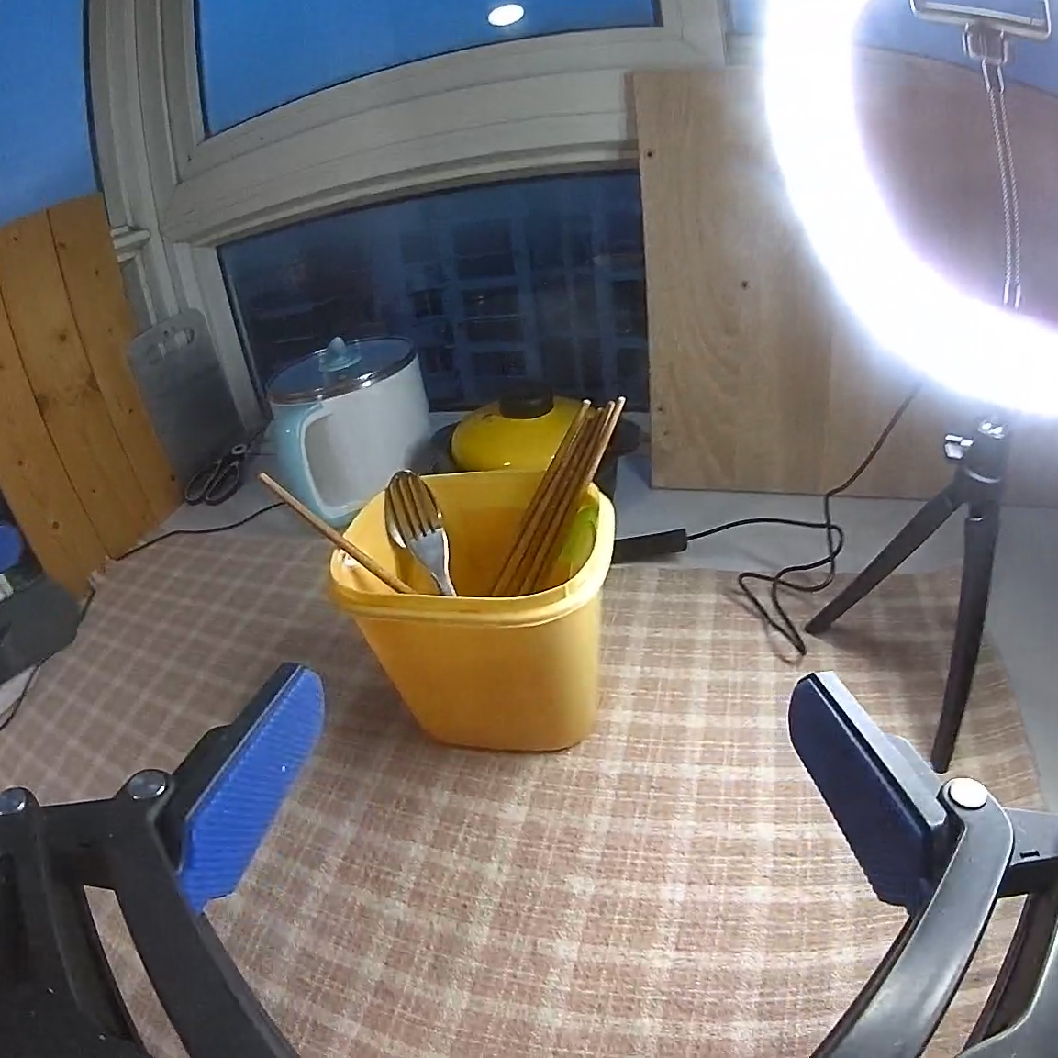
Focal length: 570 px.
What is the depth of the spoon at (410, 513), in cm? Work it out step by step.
Real span ≈ 7.0 cm
Edge pixels: (399, 471), (429, 579)
Apparent span = √((429 - 399)² + (579 - 471)²) = 112 px
Depth = focal length · real span / apparent span = 570 · 7.0 / 112 = 35.6 cm
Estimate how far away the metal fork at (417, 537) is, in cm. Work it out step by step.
Real span ≈ 6.7 cm
Edge pixels: (399, 472), (428, 576)
Apparent span = √((428 - 399)² + (576 - 472)²) = 108 px
Depth = focal length · real span / apparent span = 570 · 6.7 / 108 = 35.4 cm
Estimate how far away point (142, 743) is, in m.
0.33
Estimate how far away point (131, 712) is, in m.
0.36
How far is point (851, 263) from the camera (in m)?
0.24
